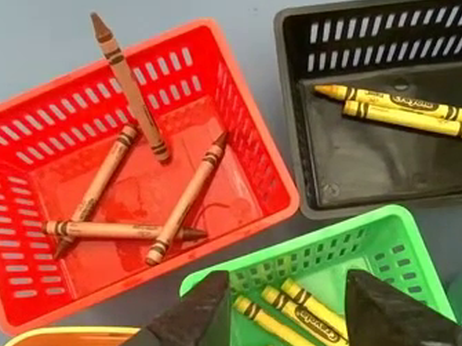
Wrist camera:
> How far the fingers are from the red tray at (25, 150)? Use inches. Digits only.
8.3
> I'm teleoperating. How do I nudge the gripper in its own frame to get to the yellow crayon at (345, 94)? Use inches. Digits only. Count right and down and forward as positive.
(1.9, -1.2, 7.0)
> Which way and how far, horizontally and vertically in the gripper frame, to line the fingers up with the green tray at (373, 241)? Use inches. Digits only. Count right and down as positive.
(2.3, 1.6)
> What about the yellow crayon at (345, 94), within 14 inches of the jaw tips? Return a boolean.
true
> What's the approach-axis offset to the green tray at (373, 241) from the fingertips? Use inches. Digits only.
4.9
